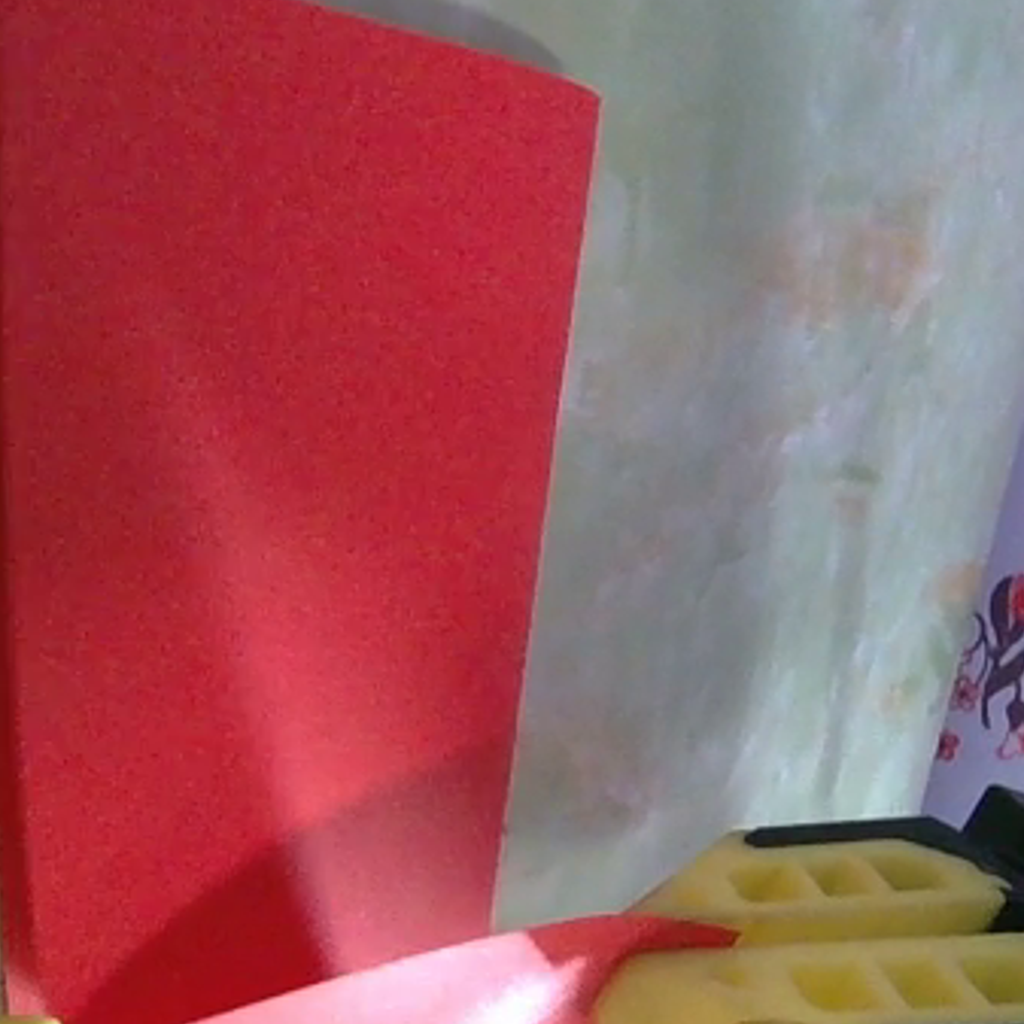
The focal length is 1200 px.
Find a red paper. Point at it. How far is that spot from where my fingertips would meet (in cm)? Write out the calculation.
Where the fingertips would meet: pixel (393, 1004), depth ~ 9.5 cm
Red paper: pixel (290, 223), depth ~ 12.4 cm
Ahead = object depth - fingertip depth = 12.4 - 9.5 = 2.9 cm
Right of the fingertips ~ -1.0 cm
Down from the fingertips ~ -7.2 cm
Straight-line distance = sqrt(ahead**2 + right**2 + down**2) = sqrt(2.9**2 + (-1.0)**2 + (-7.2)**2) = 7.8 cm
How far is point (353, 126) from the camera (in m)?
0.128
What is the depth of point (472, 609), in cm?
17.6
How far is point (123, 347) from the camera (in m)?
0.111
